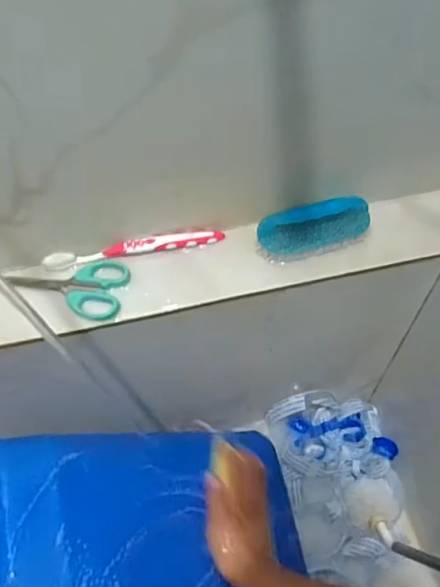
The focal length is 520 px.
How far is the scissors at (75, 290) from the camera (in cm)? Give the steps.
Edges: (10, 283), (128, 268)
True size across the view ≈ 11.7 cm
Size in pixels = √((128 − 10)² + (283 − 268)²) = 119 px
Distance from the camera = focal length × true size ÷ size in pixels = 520 × 11.7 ÷ 119 = 51.1 cm
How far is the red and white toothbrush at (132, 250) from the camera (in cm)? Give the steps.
Edges: (41, 264), (223, 233)
True size across the view ≈ 19.1 cm
Size in pixels = √((223 − 41)² + (264 − 233)²) = 185 px
Distance from the camera = focal length × true size ÷ size in pixels = 520 × 19.1 ÷ 185 = 53.7 cm
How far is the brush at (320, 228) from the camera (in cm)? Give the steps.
Edges: (257, 242), (369, 214)
True size across the view ≈ 12.1 cm
Size in pixels = √((369 − 257)² + (242 − 214)²) = 115 px
Distance from the camera = focal length × true size ÷ size in pixels = 520 × 12.1 ÷ 115 = 54.7 cm
